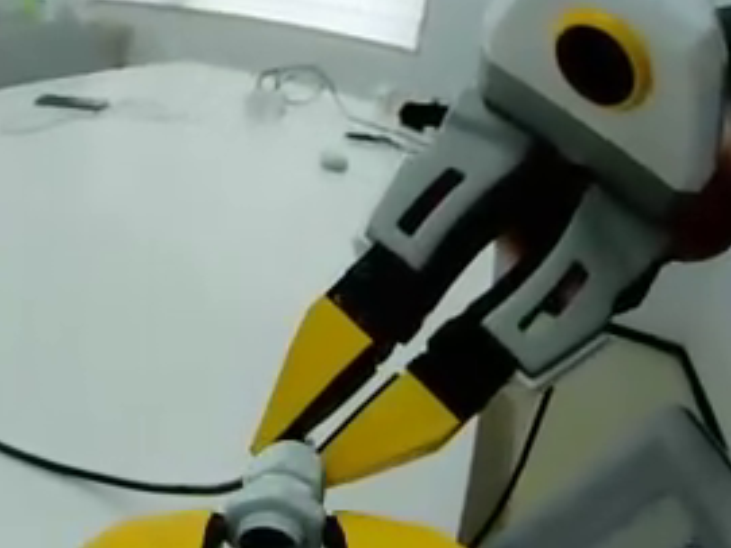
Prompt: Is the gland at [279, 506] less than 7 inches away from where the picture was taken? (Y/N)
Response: Y.

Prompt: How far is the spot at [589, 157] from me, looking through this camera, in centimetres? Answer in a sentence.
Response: Looking through the camera, the spot at [589, 157] is about 16.1 centimetres away.

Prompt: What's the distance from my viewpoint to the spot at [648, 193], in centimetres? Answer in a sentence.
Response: The depth of the spot at [648, 193] is 15.1 centimetres.

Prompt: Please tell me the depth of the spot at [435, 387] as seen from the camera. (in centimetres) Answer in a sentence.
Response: The spot at [435, 387] has a depth from the camera of 15.2 centimetres.

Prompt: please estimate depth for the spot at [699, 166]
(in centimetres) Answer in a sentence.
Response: The spot at [699, 166] is at a depth of 13.2 centimetres.

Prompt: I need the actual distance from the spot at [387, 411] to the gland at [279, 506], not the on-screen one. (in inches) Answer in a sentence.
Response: The spot at [387, 411] and the gland at [279, 506] are 2.0 inches apart.

